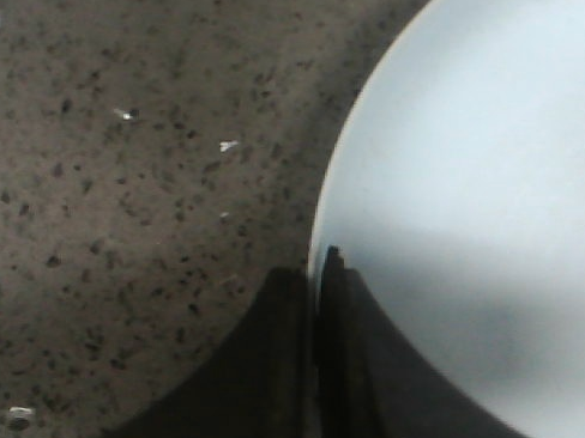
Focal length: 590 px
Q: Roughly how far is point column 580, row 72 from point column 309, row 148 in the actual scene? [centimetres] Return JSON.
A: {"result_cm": 7}
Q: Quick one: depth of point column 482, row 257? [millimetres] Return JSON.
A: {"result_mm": 150}
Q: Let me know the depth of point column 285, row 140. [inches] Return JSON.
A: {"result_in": 6}
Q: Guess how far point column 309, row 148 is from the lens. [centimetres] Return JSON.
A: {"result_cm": 14}
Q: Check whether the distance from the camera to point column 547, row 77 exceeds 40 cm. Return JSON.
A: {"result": false}
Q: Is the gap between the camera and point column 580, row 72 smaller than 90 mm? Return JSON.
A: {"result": false}
